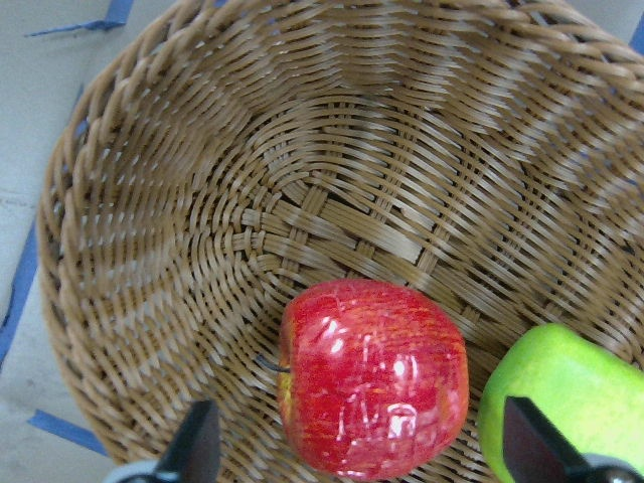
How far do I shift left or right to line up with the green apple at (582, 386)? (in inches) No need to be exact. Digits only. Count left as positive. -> -4
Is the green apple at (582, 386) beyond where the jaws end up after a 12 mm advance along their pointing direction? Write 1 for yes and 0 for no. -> 1
